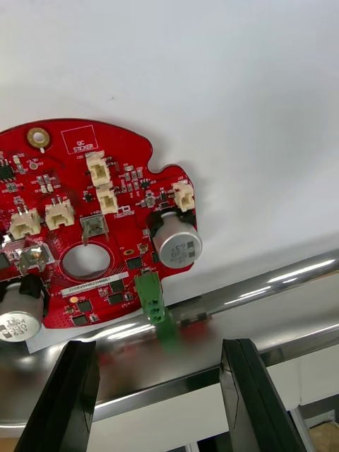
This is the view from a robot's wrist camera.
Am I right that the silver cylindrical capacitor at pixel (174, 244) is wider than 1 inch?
no
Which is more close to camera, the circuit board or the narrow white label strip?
the circuit board
